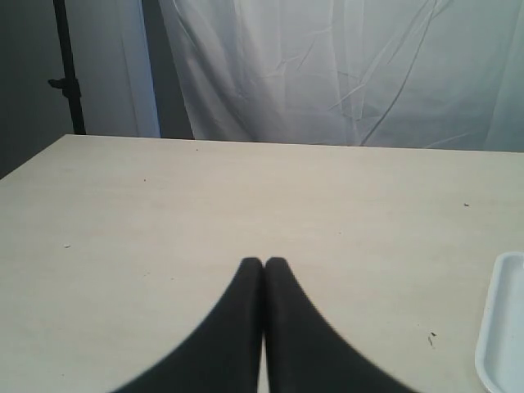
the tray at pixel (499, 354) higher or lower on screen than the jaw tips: lower
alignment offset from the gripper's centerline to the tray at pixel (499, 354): right 0.18 meters; down 0.16 meters
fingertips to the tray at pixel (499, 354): 0.28 meters
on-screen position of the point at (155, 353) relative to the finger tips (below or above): below
